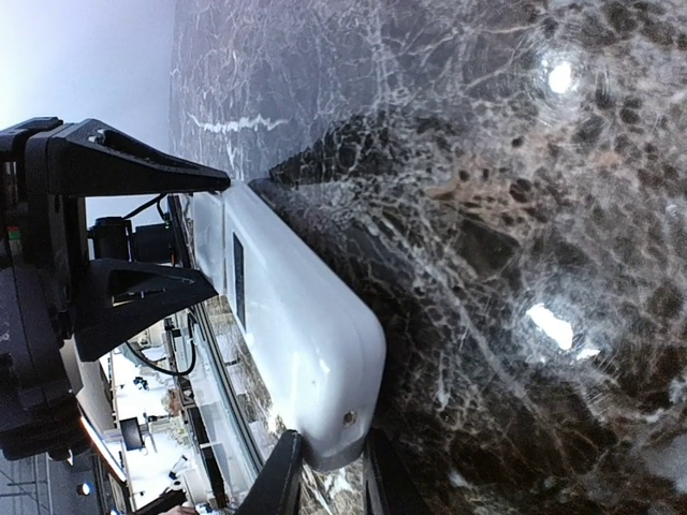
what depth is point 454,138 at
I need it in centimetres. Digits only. 6
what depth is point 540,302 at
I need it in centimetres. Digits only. 5
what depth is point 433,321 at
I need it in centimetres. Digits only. 7
